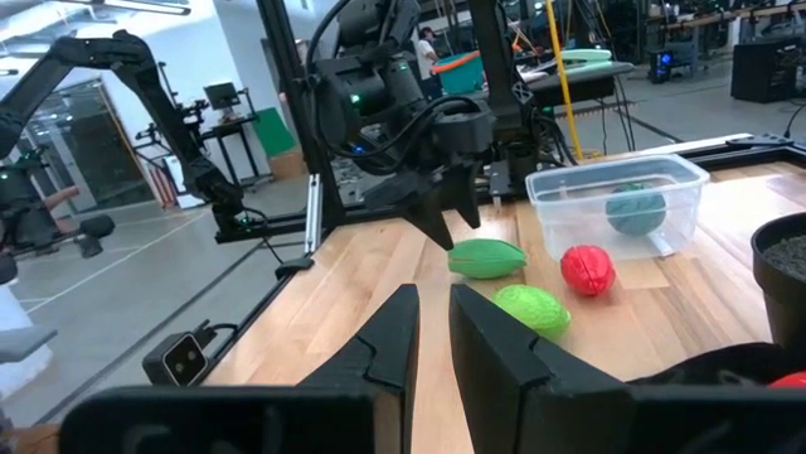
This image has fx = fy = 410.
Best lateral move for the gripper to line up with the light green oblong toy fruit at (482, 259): right.
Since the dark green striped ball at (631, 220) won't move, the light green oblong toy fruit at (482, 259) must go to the right in the image to meet it.
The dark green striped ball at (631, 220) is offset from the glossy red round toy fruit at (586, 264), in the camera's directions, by 60 millimetres to the right, 43 millimetres up and 27 millimetres forward.
